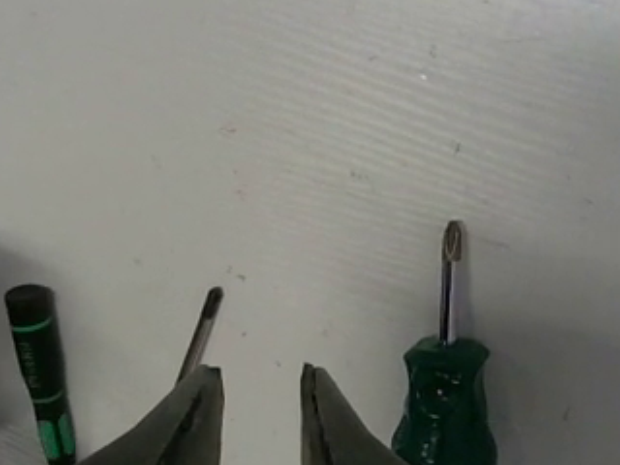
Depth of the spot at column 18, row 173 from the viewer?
304 mm.

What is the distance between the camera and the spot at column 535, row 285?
236 mm.

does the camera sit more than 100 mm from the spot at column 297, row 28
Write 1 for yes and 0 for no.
1

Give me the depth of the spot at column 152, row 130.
274 mm.

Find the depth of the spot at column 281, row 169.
259 mm.

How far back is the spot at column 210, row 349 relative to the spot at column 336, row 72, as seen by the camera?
49 mm.

